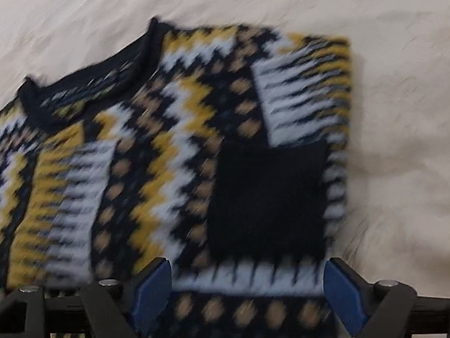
### Estimate the camera's range to the navy cuff located at (268, 199). Roughly is fine. Don't use digits.
Eight inches.

### distance camera the cream bedspread located at (439, 57)
Roughly is fine. Don't use digits.
Eight inches.

